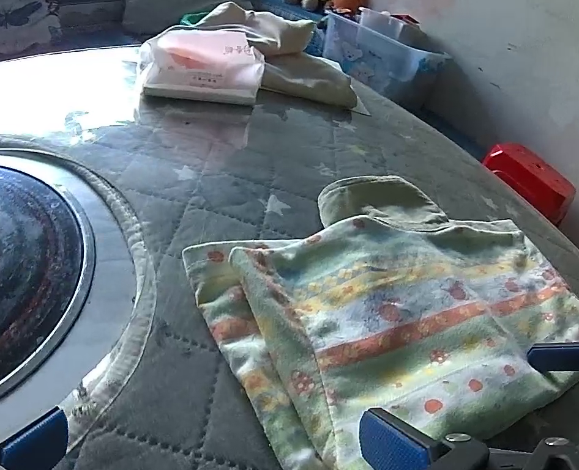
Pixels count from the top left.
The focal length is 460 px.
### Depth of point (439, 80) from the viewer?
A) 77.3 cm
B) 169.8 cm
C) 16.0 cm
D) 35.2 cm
B) 169.8 cm

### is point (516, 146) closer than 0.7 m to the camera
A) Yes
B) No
B) No

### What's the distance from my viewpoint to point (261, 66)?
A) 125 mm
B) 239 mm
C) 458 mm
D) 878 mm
C) 458 mm

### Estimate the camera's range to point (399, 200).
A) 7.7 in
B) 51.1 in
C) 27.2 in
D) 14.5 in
D) 14.5 in

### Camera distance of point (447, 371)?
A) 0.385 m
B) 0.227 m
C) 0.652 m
B) 0.227 m

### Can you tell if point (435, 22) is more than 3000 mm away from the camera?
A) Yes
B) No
B) No

